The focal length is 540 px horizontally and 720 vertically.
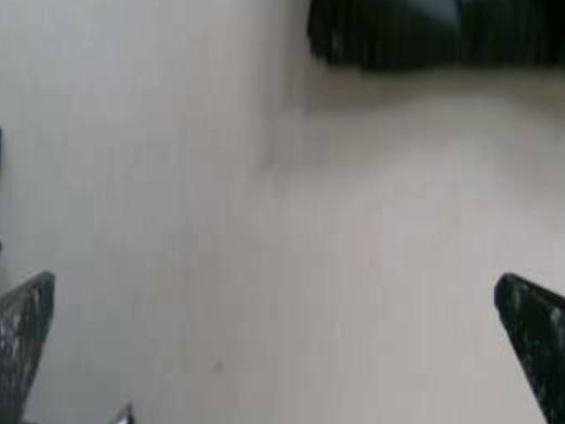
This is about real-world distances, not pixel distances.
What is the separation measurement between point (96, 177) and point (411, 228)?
27.1cm

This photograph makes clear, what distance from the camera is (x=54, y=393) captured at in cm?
49.6

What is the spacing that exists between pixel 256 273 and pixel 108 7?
0.204m

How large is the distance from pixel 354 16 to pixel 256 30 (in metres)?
0.081

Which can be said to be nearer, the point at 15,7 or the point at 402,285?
the point at 15,7

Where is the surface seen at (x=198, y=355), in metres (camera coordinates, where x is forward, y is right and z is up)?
(0.494, -0.079, -0.102)

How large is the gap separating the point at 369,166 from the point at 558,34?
148mm

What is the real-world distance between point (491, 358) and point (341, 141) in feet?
0.722

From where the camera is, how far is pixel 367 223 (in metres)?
0.472

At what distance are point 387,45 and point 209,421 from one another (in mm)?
308

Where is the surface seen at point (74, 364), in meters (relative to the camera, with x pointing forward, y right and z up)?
(0.488, -0.199, -0.110)

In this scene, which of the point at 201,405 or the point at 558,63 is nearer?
the point at 558,63

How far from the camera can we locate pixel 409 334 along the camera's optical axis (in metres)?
0.504

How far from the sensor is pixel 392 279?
19.20 inches

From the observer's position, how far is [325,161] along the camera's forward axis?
0.454 m

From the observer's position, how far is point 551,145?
1.531 feet

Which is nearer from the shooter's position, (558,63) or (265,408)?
(558,63)

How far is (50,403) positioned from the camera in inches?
19.64

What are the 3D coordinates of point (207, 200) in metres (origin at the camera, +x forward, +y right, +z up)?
(0.455, -0.064, 0.007)

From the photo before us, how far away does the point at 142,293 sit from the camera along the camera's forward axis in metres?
0.474

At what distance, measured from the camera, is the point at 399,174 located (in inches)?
18.21
